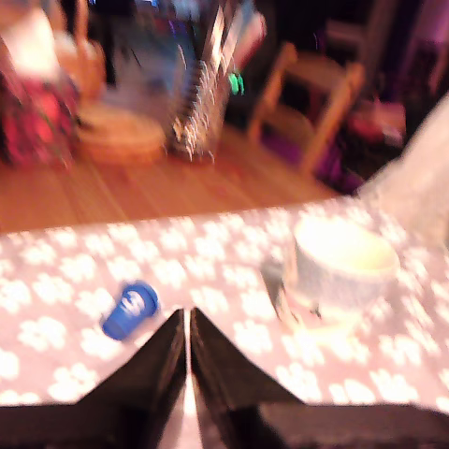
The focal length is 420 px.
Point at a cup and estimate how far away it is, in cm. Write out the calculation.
Position in the image: (138, 303)
Endpoints: (116, 339), (149, 285)
Size in pixels = √((149 − 116)² + (339 − 285)²) = 63 px
True size ≈ 4.8 cm
Distance = focal length × true size / size in pixels = 420 × 4.8 / 63 = 32.0 cm
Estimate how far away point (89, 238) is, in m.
0.439
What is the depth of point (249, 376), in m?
0.086
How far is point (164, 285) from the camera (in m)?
0.387
